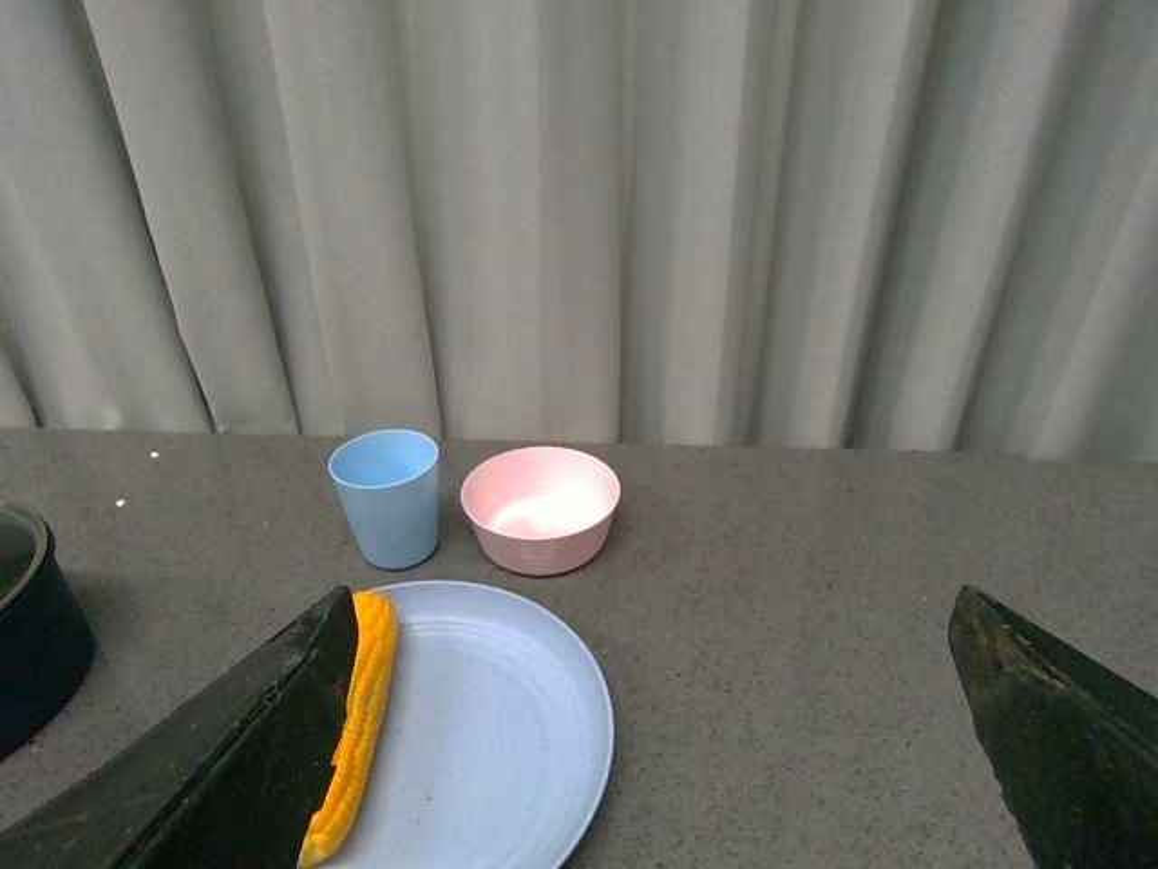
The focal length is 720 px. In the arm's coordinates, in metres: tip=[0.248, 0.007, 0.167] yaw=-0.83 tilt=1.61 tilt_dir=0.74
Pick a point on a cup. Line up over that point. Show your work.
Cup: pixel (400, 520)
Spot straight below the gripper: below the picture
Offset right in the picture ≈ -0.141 m
Offset up in the picture ≈ 0.343 m
Picture right, in the arm's axes = (cos(yaw), sin(yaw)) = (cos(-0.83), sin(-0.83)) = (0.675, -0.738)
Picture up, in the arm's axes = (-sin(yaw), cos(yaw)) = (0.738, 0.675)
Move = offset right × picture right + offset up × picture up = -0.141 × (0.675, -0.738) + 0.343 × (0.738, 0.675) = (0.158, 0.336) m
Target = tip + move = (0.248, 0.007) + (0.158, 0.336) = (0.406, 0.343) m
Length of the move = √(0.158² + 0.336²) = 0.371 m
Lined up already (within 0.02 m)? 0.371 ≥ 0.02, so no
